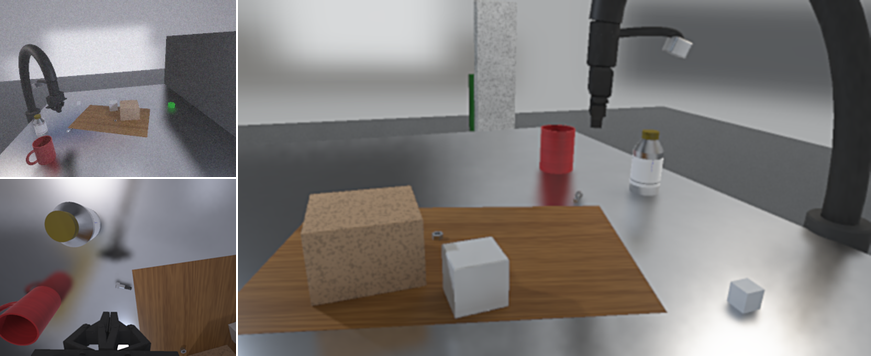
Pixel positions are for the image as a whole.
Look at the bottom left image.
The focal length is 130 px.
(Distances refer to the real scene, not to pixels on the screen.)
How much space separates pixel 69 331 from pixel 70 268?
173 millimetres

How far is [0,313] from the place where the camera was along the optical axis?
0.299 metres

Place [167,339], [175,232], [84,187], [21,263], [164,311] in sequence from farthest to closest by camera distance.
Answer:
1. [167,339]
2. [164,311]
3. [21,263]
4. [175,232]
5. [84,187]

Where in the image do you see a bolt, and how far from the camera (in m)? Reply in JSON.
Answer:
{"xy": [122, 286], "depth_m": 0.261}

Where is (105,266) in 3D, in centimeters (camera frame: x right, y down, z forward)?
(-2.6, -0.1, 25.6)

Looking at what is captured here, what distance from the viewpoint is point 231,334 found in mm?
315

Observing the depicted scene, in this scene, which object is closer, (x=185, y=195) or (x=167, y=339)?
(x=185, y=195)

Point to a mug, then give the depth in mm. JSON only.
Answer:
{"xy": [31, 310], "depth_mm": 209}

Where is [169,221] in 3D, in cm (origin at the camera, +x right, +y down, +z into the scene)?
(9.3, -8.3, 22.5)

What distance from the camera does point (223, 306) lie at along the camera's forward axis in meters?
0.288

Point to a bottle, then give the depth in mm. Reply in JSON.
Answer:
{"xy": [72, 224], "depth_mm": 123}

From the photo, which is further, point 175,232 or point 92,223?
point 175,232

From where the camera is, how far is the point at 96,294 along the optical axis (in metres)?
0.279

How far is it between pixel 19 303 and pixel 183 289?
318 millimetres

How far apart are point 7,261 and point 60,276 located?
10.7 cm

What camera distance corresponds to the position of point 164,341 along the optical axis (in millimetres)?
327

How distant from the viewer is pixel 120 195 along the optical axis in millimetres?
211

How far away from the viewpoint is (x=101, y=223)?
0.746ft

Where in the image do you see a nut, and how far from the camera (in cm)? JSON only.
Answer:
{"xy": [183, 350], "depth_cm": 32.9}

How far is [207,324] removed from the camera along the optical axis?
0.307 m

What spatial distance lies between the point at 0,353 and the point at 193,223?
1.877ft
